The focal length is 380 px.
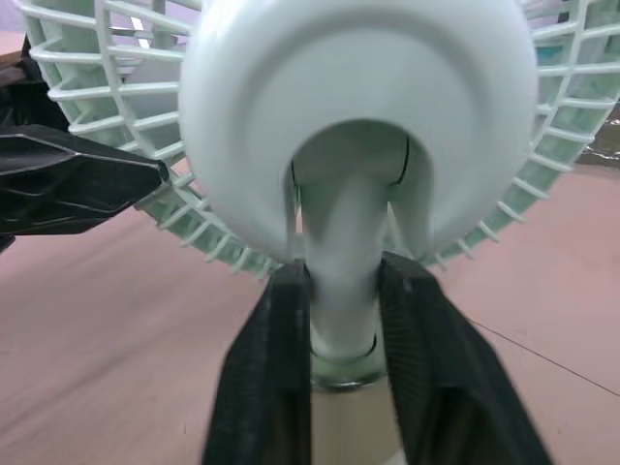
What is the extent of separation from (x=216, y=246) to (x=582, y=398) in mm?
189

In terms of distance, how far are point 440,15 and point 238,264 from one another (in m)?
0.088

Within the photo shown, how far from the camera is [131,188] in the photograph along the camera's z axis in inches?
3.45

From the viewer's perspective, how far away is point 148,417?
20.3 cm

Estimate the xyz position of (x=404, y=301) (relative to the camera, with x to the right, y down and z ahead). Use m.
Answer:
(0.017, 0.011, 0.069)

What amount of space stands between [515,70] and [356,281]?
0.051m

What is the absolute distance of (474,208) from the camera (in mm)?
65

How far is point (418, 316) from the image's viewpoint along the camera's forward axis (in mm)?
65

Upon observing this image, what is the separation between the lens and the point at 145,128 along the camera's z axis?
93mm

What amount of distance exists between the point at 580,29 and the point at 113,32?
10.2cm

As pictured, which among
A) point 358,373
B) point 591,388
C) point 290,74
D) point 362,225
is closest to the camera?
point 290,74

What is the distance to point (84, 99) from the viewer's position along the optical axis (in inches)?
3.53

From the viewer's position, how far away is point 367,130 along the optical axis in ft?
0.202

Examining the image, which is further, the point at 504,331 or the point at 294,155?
the point at 504,331

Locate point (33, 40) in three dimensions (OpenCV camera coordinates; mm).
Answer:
(-59, -42, 81)

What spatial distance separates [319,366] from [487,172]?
0.075 metres

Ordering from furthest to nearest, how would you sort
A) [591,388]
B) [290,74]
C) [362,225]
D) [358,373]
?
[591,388] > [358,373] > [362,225] > [290,74]

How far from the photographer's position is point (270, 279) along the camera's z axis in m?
0.077

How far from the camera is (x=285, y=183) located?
0.063 metres

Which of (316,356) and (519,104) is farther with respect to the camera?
(316,356)

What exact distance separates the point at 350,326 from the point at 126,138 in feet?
0.240

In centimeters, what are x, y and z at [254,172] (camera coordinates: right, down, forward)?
(-0.9, -1.0, 6.0)

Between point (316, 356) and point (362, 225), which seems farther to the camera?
point (316, 356)
